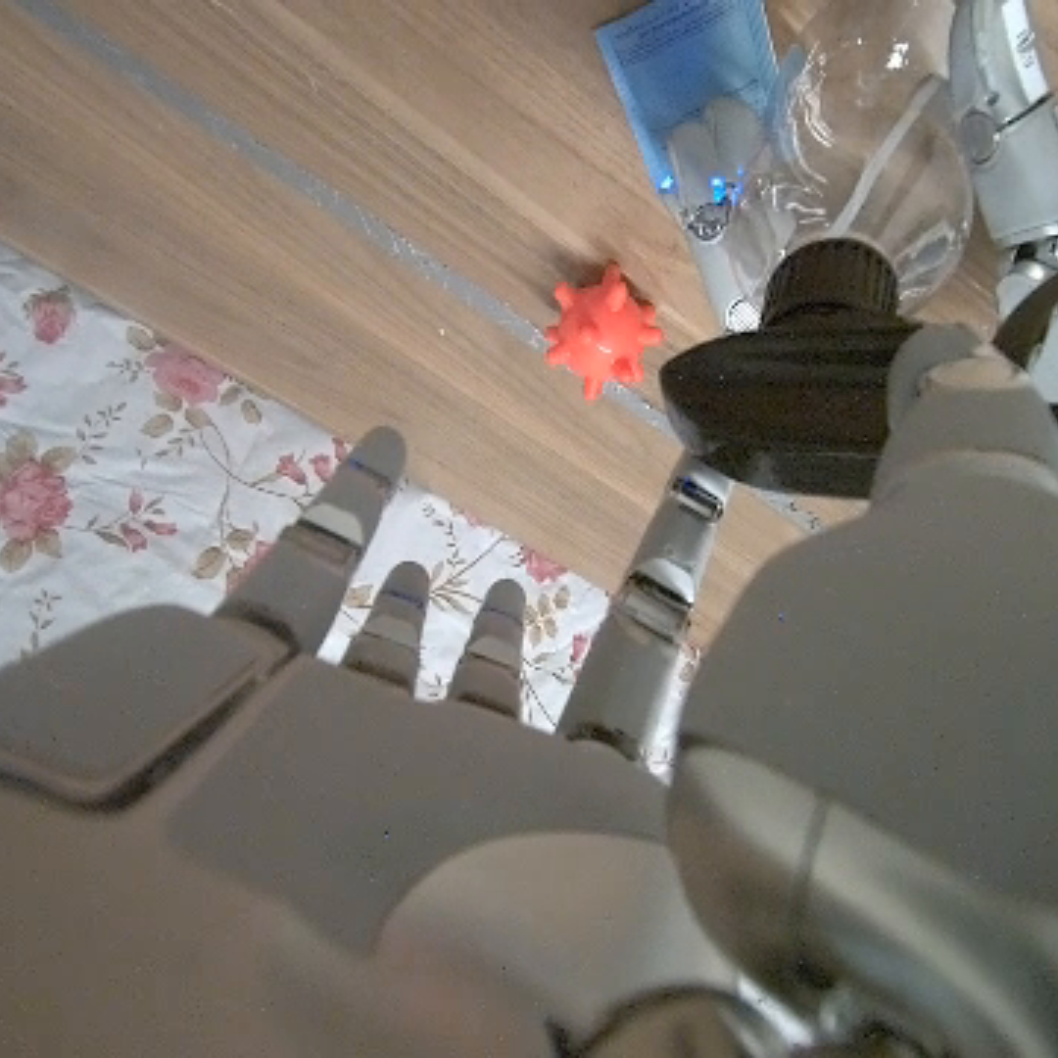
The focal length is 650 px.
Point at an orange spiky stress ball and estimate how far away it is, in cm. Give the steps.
Position in the image: (601, 336)
Edges: (558, 287), (639, 380)
Apparent size = √((639 − 558)² + (380 − 287)²) = 123 px
Actual size ≈ 6.5 cm
Distance = focal length × actual size ÷ apparent size = 650 × 6.5 ÷ 123 = 34.3 cm
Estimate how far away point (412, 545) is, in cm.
64.8
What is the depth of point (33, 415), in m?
0.530
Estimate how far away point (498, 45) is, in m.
0.292
